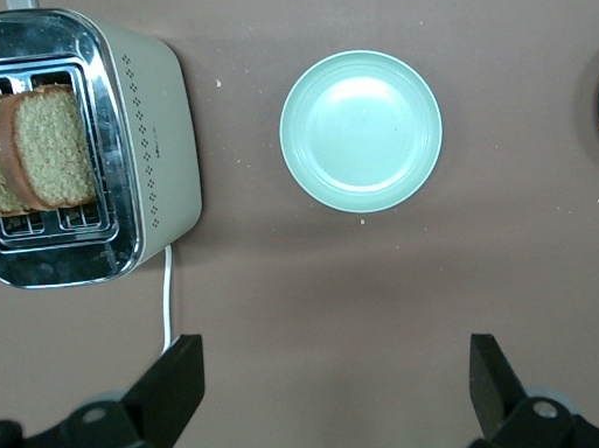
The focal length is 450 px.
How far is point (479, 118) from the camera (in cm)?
57.9
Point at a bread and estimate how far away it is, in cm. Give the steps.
Position in the image: (40, 138)
Edge pixels: (29, 91), (54, 207)
Size in the image = sqrt((54 - 29)^2 + (207 - 91)^2) = 119 px
Physical size: about 9.9 cm
Depth = focal length * physical size / size in the image = 450 * 9.9 / 119 = 37.4 cm
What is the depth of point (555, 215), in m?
0.599
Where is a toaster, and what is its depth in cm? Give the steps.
Position in the image: (123, 74)
Edge pixels: (95, 21), (95, 282)
Size in the image = 282 - 21 = 261 px
Physical size: about 23.8 cm
Depth = focal length * physical size / size in the image = 450 * 23.8 / 261 = 41.0 cm
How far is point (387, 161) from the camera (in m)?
0.577
